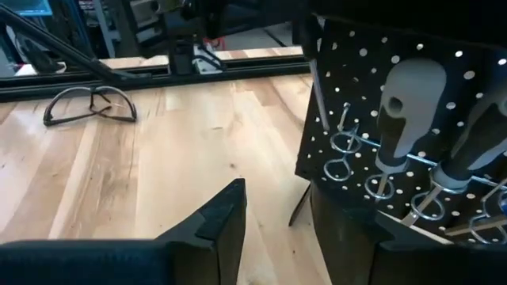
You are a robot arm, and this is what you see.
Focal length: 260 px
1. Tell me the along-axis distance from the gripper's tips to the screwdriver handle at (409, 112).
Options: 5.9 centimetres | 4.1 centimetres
5.9 centimetres
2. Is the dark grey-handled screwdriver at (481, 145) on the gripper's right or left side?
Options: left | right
right
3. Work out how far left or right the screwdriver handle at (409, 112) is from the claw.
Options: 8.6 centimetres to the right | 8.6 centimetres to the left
8.6 centimetres to the right
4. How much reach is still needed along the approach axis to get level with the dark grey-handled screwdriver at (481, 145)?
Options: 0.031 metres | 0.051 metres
0.051 metres
